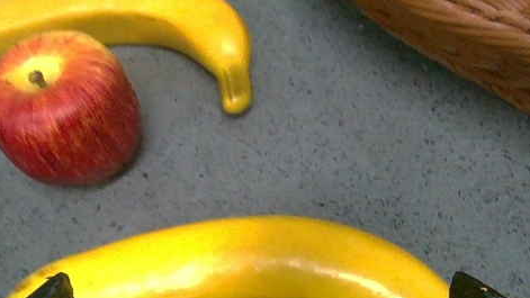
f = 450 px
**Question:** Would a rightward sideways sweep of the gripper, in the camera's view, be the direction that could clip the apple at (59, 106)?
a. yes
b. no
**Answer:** b.

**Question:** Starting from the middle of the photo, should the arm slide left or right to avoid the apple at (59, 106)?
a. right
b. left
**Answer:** a.

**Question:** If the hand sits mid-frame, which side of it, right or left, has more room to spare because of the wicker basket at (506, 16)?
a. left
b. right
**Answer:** a.

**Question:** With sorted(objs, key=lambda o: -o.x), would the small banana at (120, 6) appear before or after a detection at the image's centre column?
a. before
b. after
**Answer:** b.

